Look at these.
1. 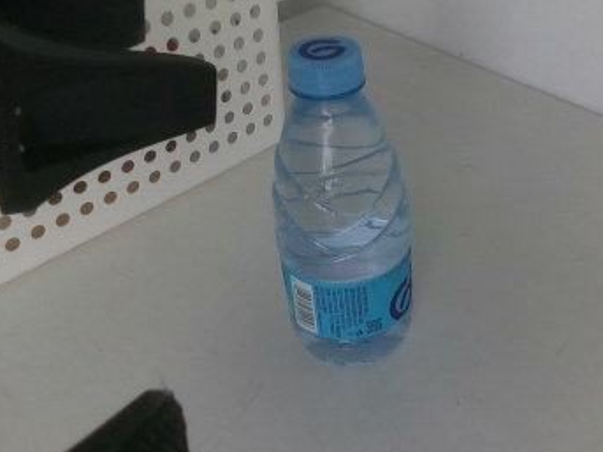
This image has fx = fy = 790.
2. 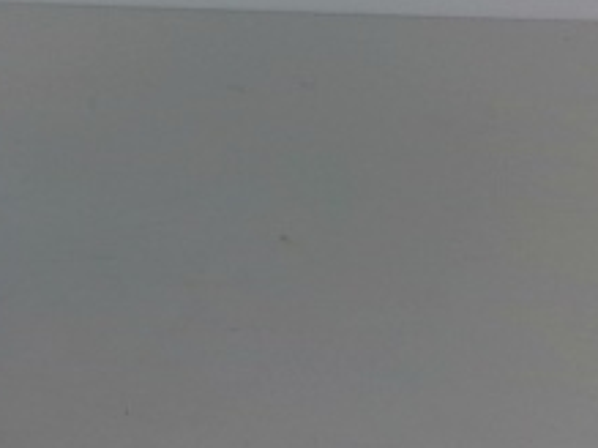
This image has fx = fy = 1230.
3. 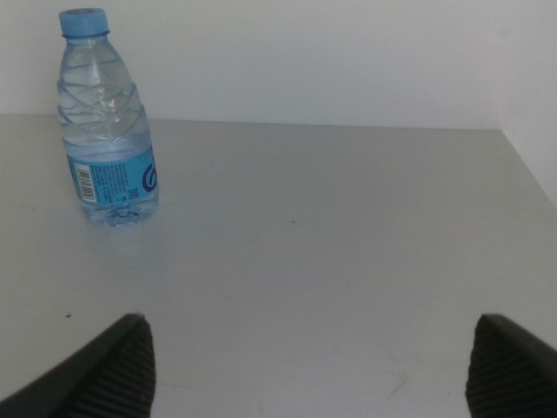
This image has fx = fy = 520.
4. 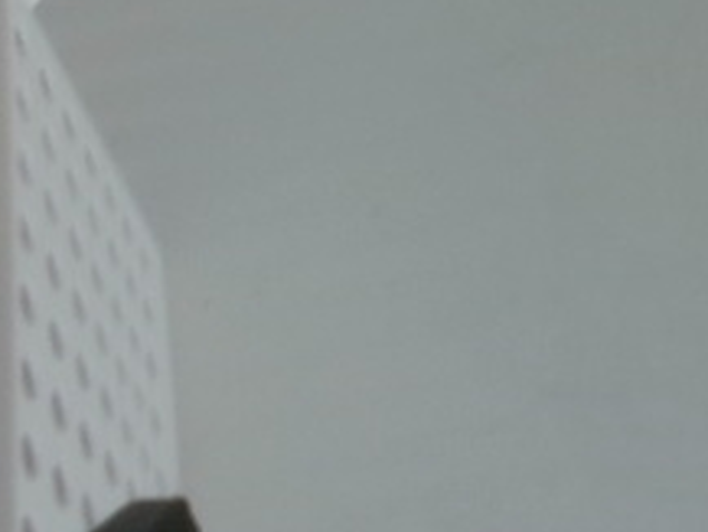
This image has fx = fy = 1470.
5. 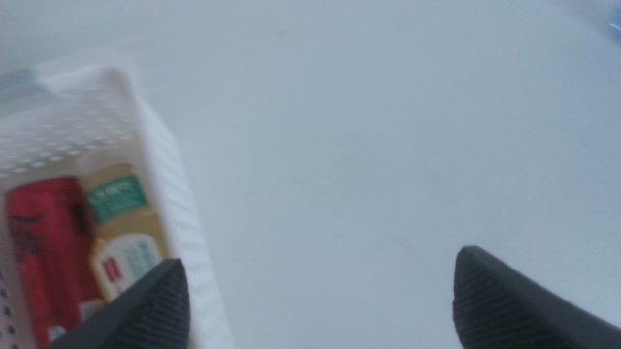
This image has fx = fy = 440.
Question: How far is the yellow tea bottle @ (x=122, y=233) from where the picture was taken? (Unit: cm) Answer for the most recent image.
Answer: 30.8cm

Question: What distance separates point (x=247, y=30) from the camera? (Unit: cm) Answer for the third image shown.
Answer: 58.0cm

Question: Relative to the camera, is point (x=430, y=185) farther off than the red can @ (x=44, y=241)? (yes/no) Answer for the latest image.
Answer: Yes

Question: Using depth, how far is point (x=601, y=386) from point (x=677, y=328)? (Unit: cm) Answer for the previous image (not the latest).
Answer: 2.6cm

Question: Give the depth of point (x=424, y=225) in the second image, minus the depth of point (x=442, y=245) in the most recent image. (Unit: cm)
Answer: 7.3cm

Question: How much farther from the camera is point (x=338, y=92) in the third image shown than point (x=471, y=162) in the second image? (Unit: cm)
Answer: 11.1cm

